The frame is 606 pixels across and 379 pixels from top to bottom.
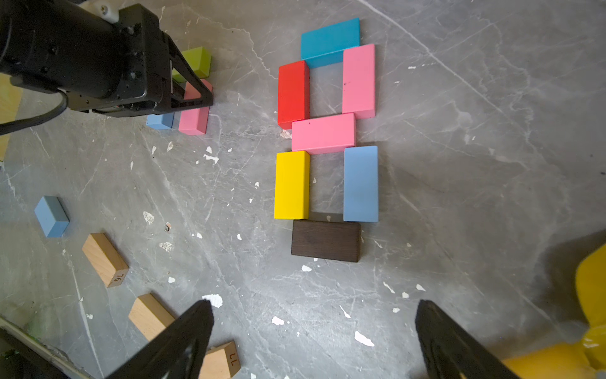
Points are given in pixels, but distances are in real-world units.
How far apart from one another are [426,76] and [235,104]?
0.660ft

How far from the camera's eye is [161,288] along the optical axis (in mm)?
248

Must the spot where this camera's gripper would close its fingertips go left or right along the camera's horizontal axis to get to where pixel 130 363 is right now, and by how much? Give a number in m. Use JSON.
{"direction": "left", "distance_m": 0.053}

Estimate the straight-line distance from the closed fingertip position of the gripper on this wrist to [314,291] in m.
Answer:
0.104

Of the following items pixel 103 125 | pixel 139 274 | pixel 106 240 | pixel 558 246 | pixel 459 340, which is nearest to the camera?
pixel 459 340

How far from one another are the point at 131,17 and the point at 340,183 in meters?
0.198

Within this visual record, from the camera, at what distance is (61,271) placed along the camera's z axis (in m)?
0.307

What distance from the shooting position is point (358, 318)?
17.9 cm

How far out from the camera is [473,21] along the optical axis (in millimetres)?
184

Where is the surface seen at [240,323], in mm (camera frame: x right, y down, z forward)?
(-68, 122, 211)

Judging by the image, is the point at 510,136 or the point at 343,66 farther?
the point at 343,66

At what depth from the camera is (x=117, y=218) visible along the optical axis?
0.287 m

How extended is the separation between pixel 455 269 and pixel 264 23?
30.9 centimetres

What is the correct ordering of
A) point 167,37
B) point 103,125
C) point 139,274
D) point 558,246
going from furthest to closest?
point 103,125 > point 139,274 > point 167,37 > point 558,246

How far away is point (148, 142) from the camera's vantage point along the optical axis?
0.950ft

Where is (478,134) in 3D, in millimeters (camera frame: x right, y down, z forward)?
(135, -42, 171)

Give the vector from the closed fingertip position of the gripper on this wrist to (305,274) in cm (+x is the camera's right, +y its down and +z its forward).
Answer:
(-0.4, 2.2, 10.3)

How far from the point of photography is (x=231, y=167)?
24.2cm

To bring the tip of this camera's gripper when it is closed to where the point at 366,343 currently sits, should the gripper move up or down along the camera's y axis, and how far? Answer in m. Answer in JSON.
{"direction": "down", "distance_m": 0.065}

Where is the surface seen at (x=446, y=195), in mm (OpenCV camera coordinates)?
(110, 4, 172)

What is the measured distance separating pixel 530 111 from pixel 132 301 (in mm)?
435

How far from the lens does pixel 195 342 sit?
85 millimetres

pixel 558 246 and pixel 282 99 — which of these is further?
pixel 282 99

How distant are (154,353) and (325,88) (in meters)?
0.220

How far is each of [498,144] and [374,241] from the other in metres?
0.118

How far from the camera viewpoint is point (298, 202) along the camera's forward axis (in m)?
0.195

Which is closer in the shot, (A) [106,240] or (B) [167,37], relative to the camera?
(B) [167,37]
